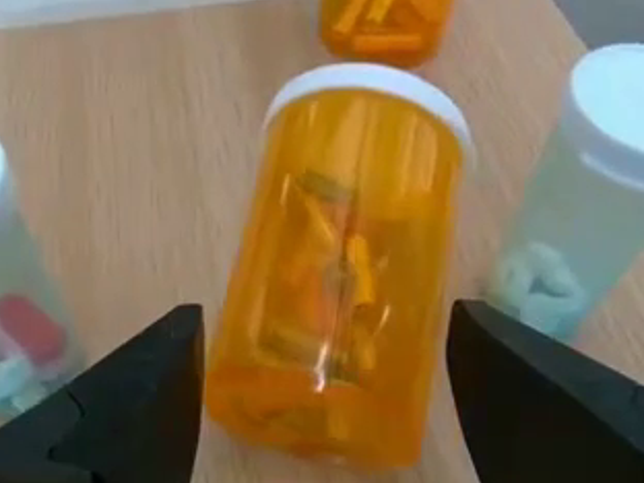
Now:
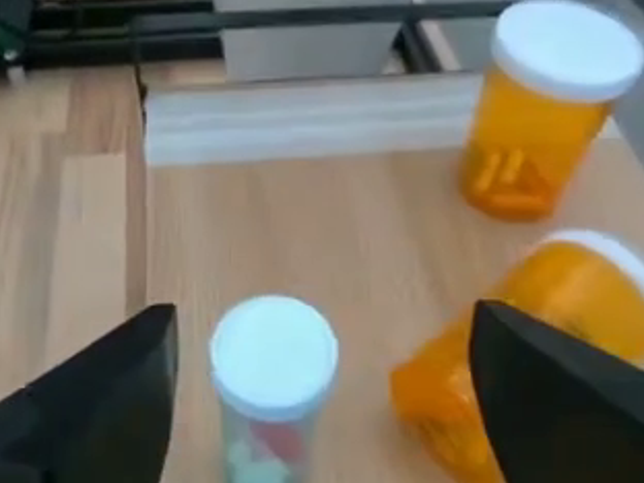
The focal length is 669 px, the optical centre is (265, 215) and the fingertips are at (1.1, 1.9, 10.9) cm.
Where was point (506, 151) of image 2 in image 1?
out of view
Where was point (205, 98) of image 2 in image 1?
out of view
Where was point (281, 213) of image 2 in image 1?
[98, 79]
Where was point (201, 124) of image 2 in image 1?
out of view
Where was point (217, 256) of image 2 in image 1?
[12, 136]
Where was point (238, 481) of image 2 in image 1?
out of view
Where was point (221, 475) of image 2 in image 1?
out of view
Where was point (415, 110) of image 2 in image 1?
out of view
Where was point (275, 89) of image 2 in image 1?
out of view
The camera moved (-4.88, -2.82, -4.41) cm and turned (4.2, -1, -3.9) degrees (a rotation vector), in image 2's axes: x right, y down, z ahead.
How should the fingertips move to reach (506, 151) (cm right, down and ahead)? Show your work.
Match in image 1: out of view, so can't triangulate
Depth ≈ 22.6 cm
Right of the camera = (x - centre x) * depth / focal length = (506 - 265) * 22.6 / 669 = 8.1 cm
Down from the camera = (y - centre y) * depth / focal length = (151 - 215) * 22.6 / 669 = -2.2 cm
From the fingertips = (right, down, depth) - fingertips = (8.1, -2.2, 22.6) - (1.1, 1.9, 10.9) = (7.0, -4.1, 11.7) cm
Between the fingers? no
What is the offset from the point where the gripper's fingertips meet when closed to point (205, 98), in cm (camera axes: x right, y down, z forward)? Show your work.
Match in image 1: out of view, so can't triangulate
Depth ≈ 28.0 cm
Right of the camera = (x - centre x) * depth / focal length = (205 - 265) * 28.0 / 669 = -2.5 cm
Down from the camera = (y - centre y) * depth / focal length = (98 - 215) * 28.0 / 669 = -4.9 cm
From the fingertips = (right, down, depth) - fingertips = (-2.5, -4.9, 28.0) - (1.1, 1.9, 10.9) = (-3.6, -6.8, 17.1) cm
Between the fingers? no
